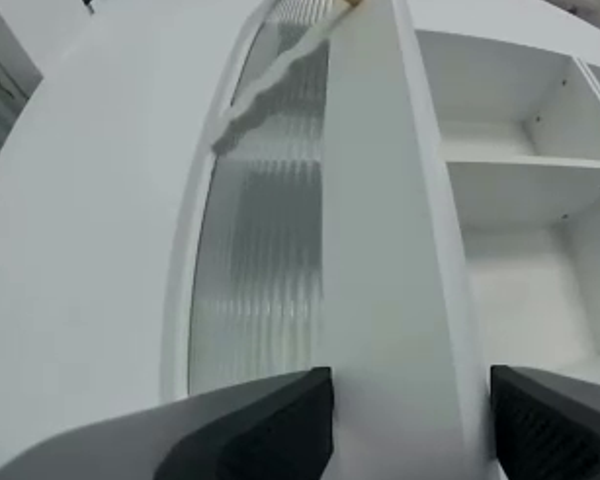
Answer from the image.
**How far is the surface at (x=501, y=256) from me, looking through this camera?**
The camera sees the surface at (x=501, y=256) at a depth of 0.483 m.

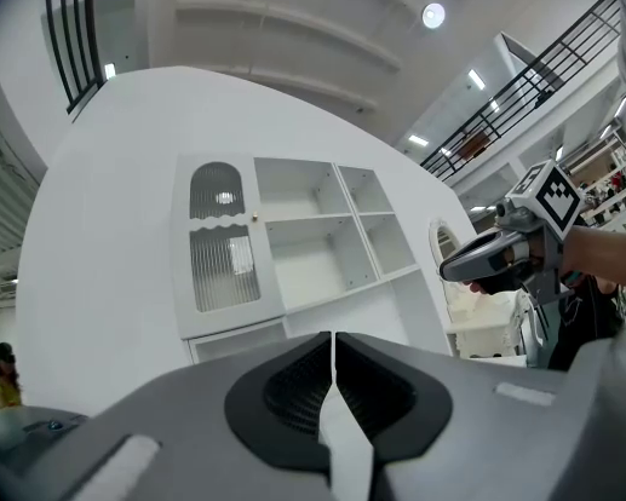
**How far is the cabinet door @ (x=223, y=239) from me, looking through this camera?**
The camera sees the cabinet door @ (x=223, y=239) at a depth of 0.538 m.

